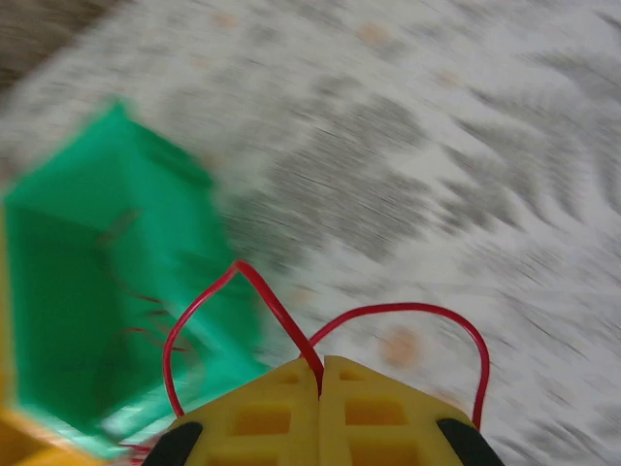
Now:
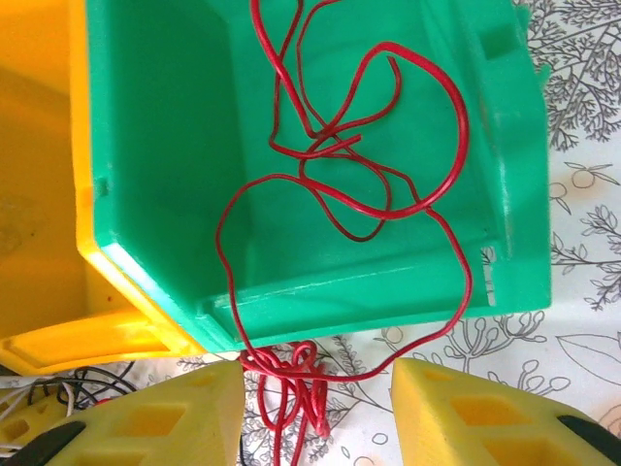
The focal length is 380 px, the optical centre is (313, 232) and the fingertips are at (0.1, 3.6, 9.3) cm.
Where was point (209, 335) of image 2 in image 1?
[99, 443]
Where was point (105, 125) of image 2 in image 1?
[18, 336]
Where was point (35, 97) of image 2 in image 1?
out of view
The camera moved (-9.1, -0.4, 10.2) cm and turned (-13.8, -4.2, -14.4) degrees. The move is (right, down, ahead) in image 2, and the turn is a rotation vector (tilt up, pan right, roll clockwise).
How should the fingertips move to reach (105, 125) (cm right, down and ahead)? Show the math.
In image 1: (18, 336)
Lens distortion: too large to triangulate
Estimated depth ≈ 11.8 cm
Right of the camera = (x - centre x) × depth / focal length = (105 - 313) × 11.8 / 380 = -6.5 cm
Down from the camera = (y - centre y) × depth / focal length = (125 - 232) × 11.8 / 380 = -3.3 cm
From the fingertips = (right, down, depth) - fingertips = (-6.5, -3.3, 11.8) - (0.1, 3.6, 9.3) = (-6.6, -6.9, 2.5) cm
If I closed now, would that point be between the fingertips? no
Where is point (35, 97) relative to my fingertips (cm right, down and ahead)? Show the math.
In image 1: out of view, so can't triangulate
Estimated depth ≈ 22.1 cm
Right of the camera ≈ -16.4 cm
Down from the camera ≈ -8.0 cm
From the fingertips = (right, down, depth) - fingertips = (-16.4, -8.0, 22.1) - (0.1, 3.6, 9.3) = (-16.5, -11.6, 12.8) cm
If I closed now, would that point be between the fingertips? no
